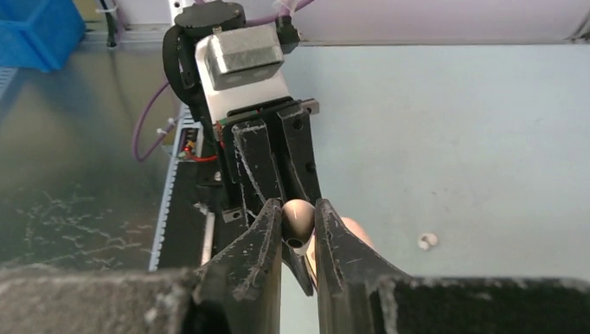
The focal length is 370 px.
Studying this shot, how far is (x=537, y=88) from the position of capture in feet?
2.253

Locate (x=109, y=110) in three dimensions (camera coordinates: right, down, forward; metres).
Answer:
(-0.331, -0.101, 0.664)

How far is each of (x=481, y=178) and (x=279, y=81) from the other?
1.451ft

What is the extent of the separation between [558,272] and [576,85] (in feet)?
1.317

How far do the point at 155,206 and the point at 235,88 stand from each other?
0.357 metres

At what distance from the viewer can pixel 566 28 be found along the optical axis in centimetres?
81.6

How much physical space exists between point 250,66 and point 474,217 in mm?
455

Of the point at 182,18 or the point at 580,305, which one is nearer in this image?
the point at 580,305

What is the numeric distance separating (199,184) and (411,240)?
12.66 inches

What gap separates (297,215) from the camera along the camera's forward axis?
14.0cm

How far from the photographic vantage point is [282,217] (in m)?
0.143

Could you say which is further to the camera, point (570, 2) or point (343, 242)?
point (570, 2)

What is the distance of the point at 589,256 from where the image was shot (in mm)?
506

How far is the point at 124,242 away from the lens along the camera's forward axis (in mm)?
521

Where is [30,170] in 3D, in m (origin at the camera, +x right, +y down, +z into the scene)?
(-0.420, 0.006, 0.592)

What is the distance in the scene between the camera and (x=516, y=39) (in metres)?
0.842

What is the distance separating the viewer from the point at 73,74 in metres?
0.719

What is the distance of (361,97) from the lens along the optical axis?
0.678m

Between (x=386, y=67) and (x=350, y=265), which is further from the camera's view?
(x=386, y=67)

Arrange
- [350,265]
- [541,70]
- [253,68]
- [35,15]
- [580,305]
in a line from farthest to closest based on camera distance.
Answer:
1. [541,70]
2. [35,15]
3. [253,68]
4. [350,265]
5. [580,305]

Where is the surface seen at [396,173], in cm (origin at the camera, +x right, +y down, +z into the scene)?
(16.0, 1.0, 58.5)

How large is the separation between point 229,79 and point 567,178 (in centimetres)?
58.9

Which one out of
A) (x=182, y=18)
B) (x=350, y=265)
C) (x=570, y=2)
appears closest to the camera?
(x=350, y=265)
